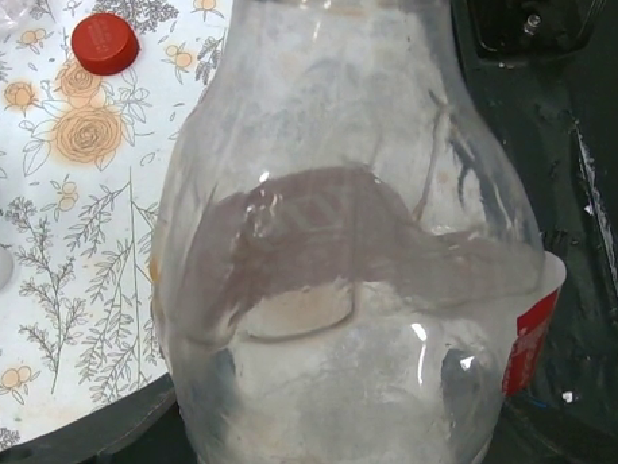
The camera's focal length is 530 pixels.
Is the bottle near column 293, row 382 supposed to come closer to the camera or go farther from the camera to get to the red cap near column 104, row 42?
farther
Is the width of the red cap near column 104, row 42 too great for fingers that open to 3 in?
no
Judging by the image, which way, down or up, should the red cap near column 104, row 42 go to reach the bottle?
down
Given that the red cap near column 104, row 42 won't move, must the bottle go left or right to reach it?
left
